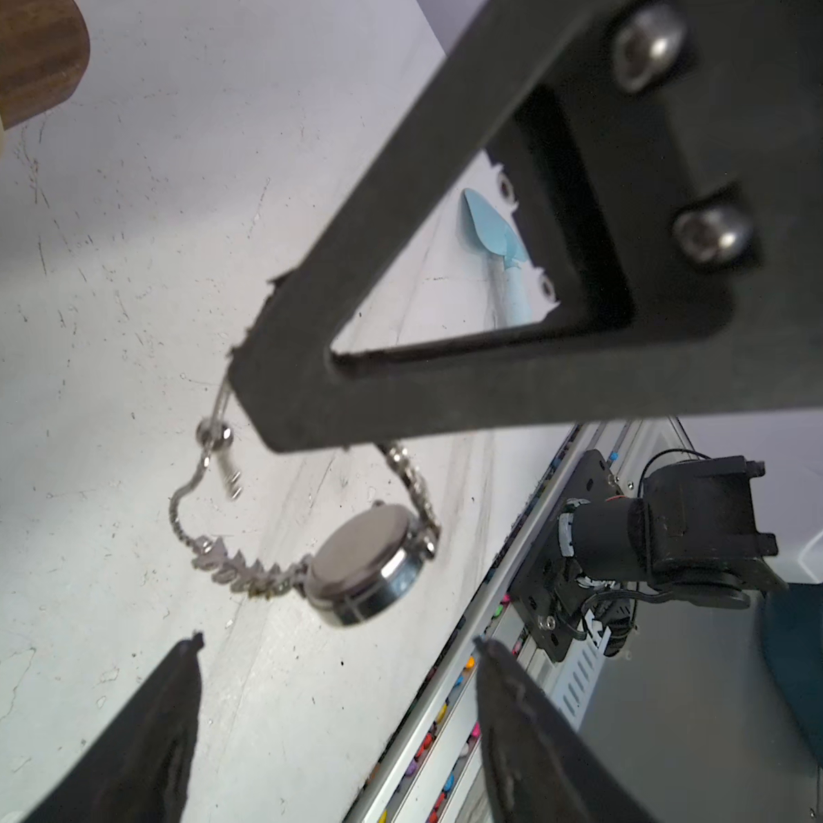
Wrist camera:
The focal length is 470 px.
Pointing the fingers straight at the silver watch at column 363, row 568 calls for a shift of 0.003 metres right and 0.024 metres up.
